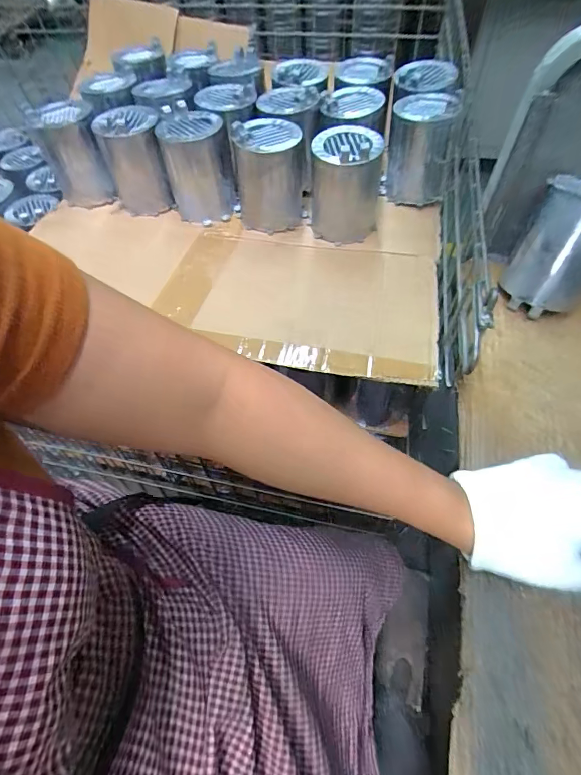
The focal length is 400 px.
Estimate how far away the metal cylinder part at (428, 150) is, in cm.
56.4
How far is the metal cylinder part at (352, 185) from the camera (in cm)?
53.2
